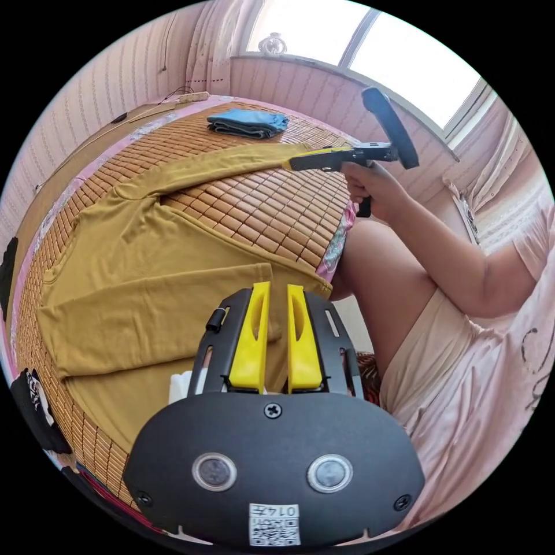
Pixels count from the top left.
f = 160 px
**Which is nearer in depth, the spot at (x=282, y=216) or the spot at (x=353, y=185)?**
spot at (x=353, y=185)

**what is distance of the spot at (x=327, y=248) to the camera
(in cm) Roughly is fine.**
30

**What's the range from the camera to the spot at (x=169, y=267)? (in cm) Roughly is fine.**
21

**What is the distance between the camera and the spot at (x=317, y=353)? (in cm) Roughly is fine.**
7

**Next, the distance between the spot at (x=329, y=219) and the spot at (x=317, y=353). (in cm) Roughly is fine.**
31

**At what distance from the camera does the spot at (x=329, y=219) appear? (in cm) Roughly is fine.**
32

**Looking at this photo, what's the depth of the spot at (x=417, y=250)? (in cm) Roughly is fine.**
20

